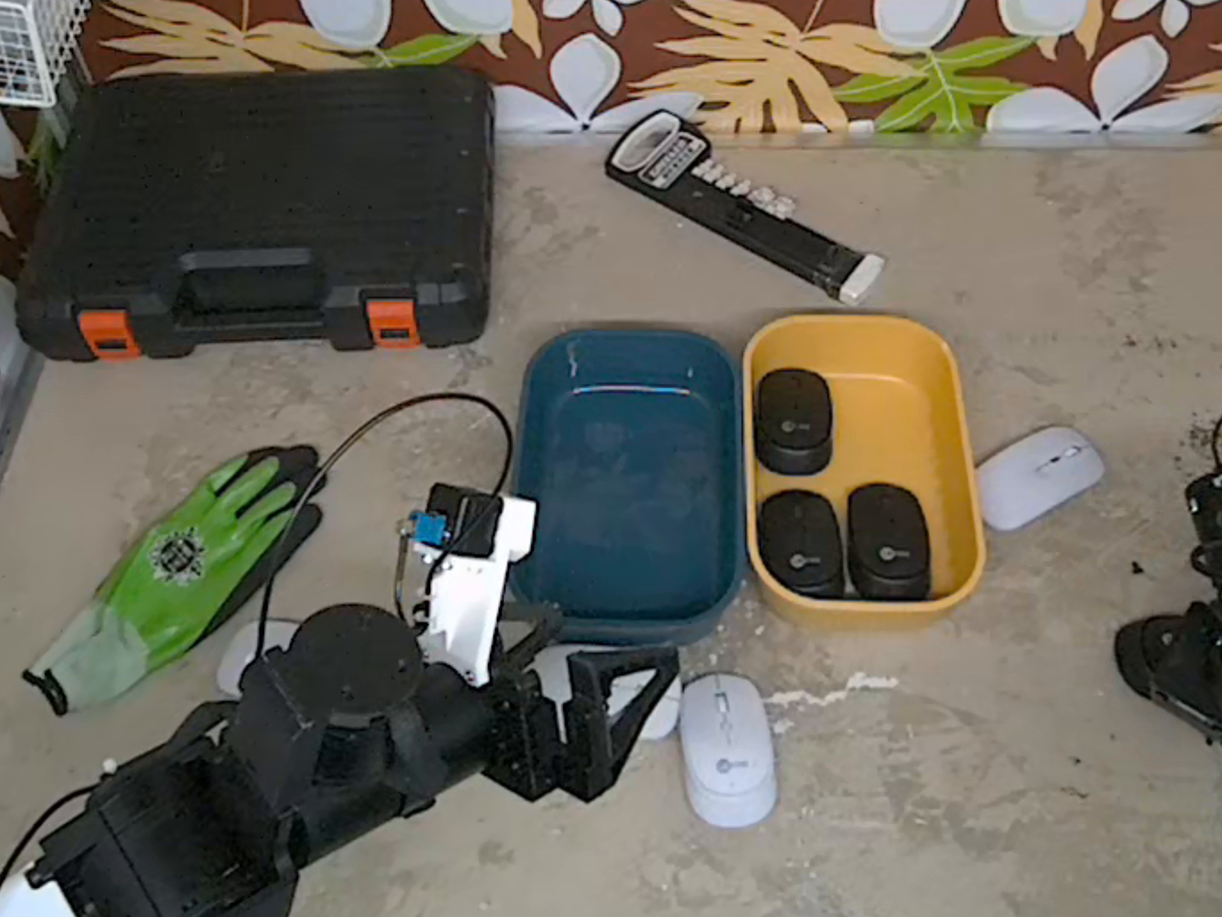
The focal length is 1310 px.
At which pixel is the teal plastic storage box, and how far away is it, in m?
(631, 431), 1.035 m
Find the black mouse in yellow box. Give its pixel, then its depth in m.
(801, 546), 0.937 m
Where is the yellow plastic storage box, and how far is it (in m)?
(862, 499), 0.974 m
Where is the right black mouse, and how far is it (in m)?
(885, 535), 0.949 m
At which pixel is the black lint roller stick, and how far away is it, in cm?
(658, 154), 120.6 cm
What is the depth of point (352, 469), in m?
0.999
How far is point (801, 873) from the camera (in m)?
0.830
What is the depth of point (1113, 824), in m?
0.846
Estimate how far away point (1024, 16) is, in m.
1.162
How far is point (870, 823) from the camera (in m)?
0.849
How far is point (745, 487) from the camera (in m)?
0.927
